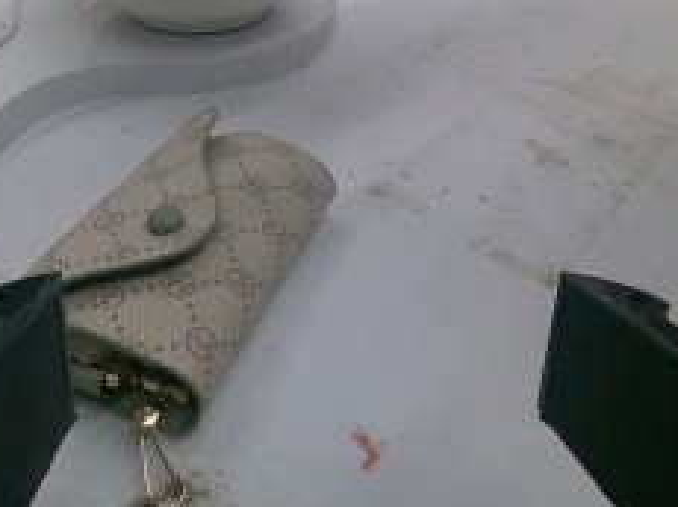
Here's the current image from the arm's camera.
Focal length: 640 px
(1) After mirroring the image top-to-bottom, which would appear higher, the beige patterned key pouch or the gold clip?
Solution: the gold clip
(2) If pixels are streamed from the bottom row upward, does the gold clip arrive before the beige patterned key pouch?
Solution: yes
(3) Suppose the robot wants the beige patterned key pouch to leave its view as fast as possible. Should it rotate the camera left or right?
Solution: right
